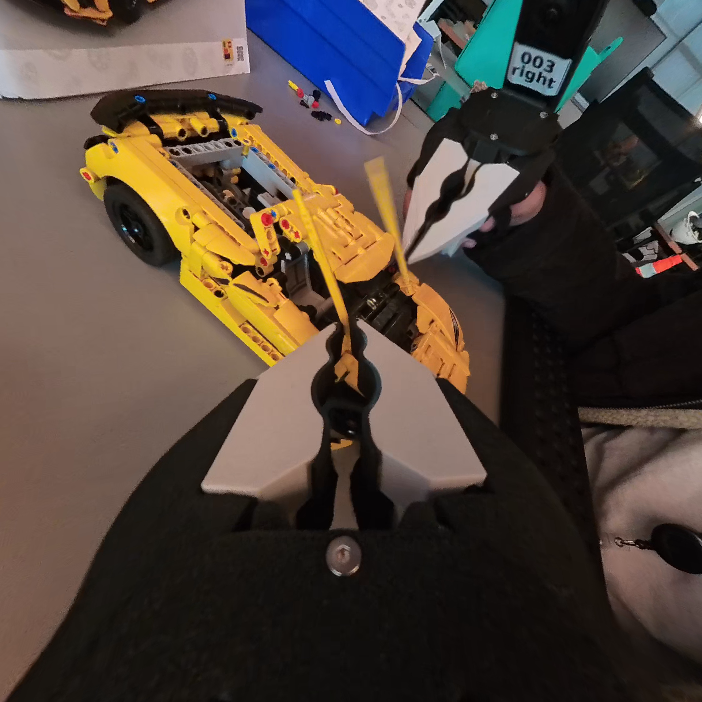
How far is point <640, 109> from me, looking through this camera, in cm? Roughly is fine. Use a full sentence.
Point <640, 109> appears at a camera distance of 95 cm.
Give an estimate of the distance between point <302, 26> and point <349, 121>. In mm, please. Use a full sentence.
The distance from point <302, 26> to point <349, 121> is 115 mm.
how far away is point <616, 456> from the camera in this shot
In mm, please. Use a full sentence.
From the viewpoint of this photo, point <616, 456> is 305 mm away.
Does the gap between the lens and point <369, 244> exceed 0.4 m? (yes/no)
no
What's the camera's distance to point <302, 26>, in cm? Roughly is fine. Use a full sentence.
Looking through the camera, point <302, 26> is about 38 cm away.
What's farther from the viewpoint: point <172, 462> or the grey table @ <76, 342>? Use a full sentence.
Of point <172, 462> and the grey table @ <76, 342>, the more remote from the camera is the grey table @ <76, 342>.
